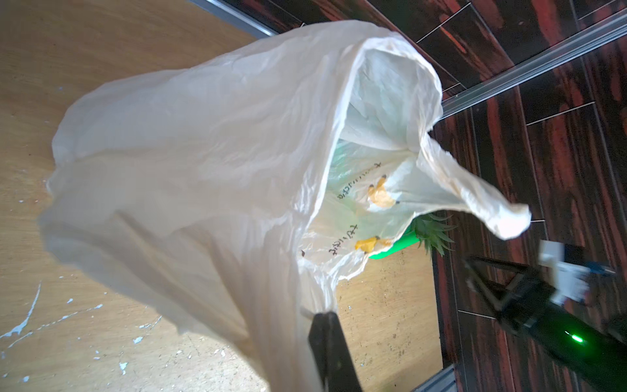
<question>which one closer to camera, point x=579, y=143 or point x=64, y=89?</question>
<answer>point x=64, y=89</answer>
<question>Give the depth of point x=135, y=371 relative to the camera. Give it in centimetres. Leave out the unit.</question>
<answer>25.9</answer>
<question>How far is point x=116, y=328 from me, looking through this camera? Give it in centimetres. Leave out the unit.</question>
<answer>25.5</answer>
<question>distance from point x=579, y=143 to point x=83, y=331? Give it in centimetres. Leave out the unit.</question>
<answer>88.6</answer>
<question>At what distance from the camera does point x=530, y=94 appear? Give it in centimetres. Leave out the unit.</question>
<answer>54.7</answer>
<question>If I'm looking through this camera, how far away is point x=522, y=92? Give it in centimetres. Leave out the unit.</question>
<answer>56.0</answer>
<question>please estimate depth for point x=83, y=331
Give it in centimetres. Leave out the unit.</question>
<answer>24.0</answer>
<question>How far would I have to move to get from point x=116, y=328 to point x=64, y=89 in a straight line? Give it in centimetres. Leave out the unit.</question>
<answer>26.9</answer>
